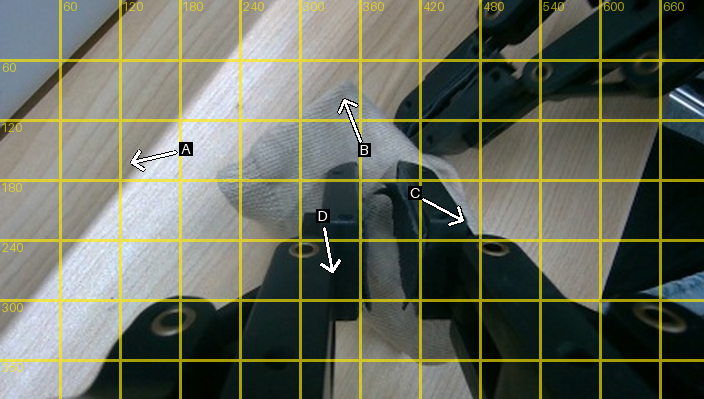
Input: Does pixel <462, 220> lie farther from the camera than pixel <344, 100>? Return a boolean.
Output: False
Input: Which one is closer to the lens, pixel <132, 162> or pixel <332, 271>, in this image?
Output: Going with pixel <332, 271>.
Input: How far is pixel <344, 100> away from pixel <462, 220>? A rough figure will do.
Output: Straight line: 46 millimeters.
